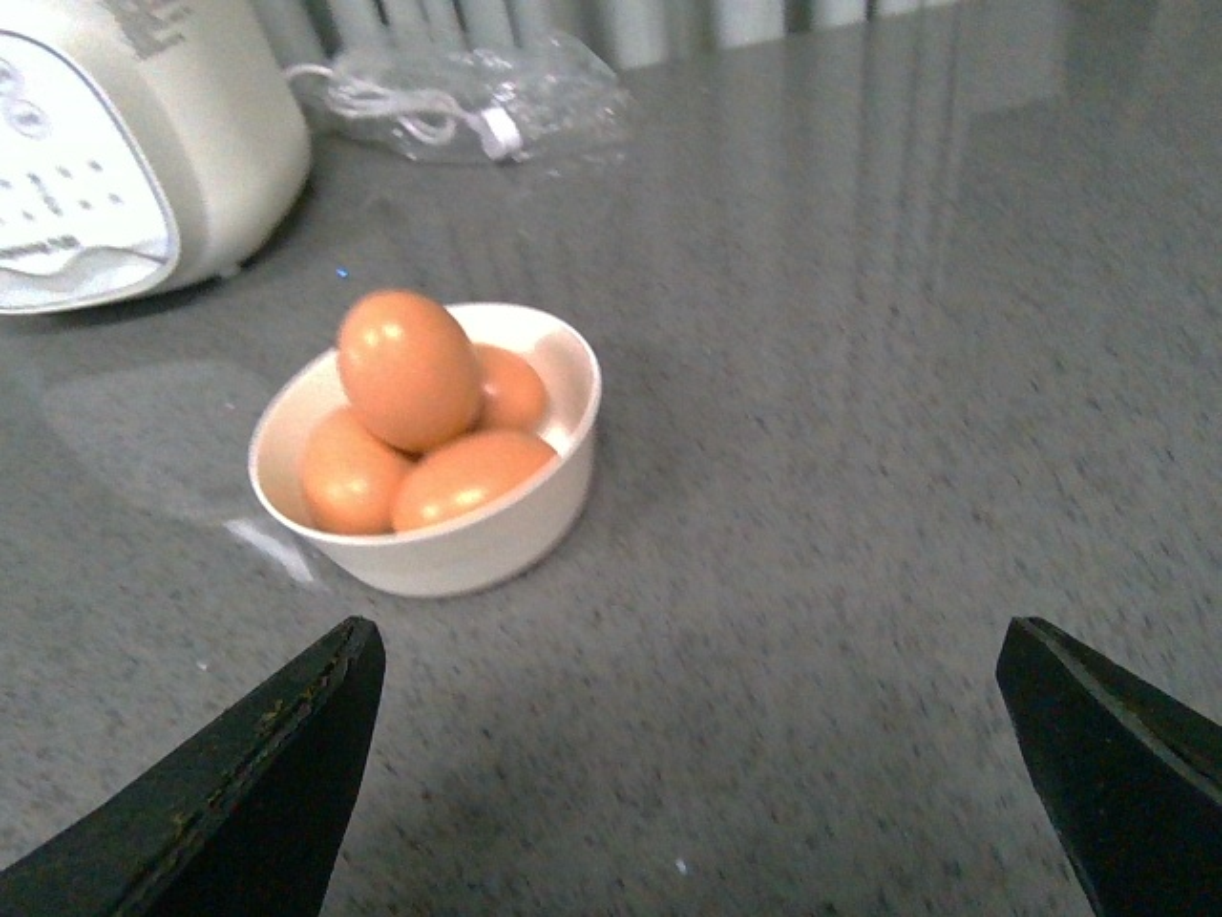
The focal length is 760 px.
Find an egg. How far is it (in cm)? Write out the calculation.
Pixel: (409, 363)
Edges: (370, 293), (444, 440)
Apparent span = sqrt((444 - 370)**2 + (440 - 293)**2) = 165 px
Real span ~ 5.1 cm
Distance = focal length * real span / apparent span = 760 * 5.1 / 165 = 23.5 cm
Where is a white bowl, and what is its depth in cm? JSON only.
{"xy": [485, 545], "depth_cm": 23.0}
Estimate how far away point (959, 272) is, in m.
0.35
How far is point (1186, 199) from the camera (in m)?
0.37
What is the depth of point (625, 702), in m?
0.22
